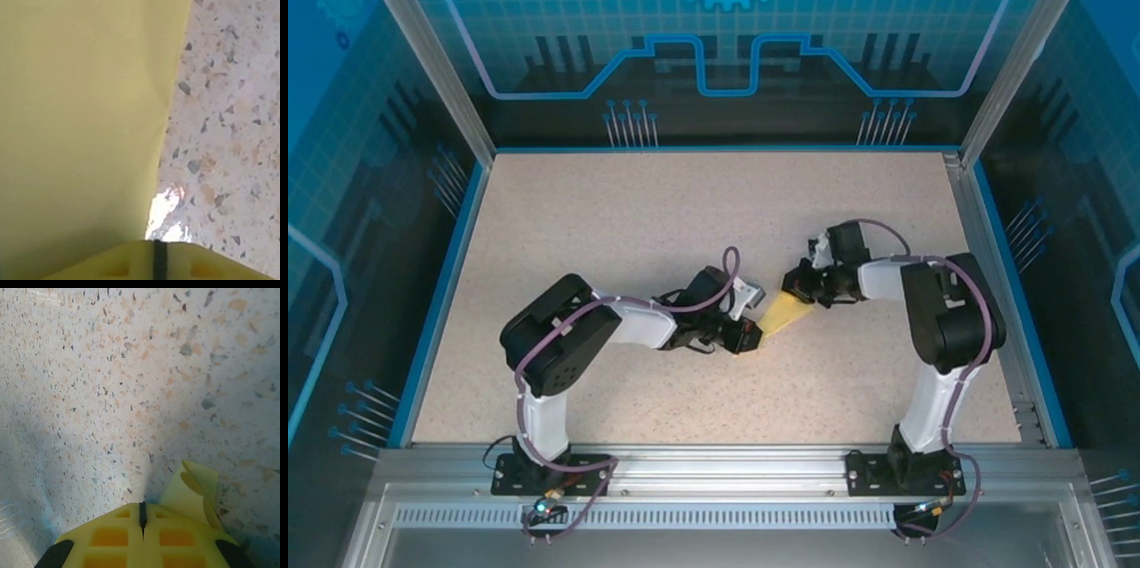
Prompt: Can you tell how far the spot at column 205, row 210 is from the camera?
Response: 0.111 m

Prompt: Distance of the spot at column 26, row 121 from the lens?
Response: 0.090 m

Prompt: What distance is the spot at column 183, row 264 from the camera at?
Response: 0.084 m

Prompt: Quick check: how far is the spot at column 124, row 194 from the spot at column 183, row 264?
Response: 0.021 m

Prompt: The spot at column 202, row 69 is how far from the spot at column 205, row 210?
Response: 0.029 m

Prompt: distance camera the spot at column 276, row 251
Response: 0.120 m

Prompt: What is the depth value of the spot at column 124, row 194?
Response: 0.100 m

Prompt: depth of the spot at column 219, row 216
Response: 0.112 m

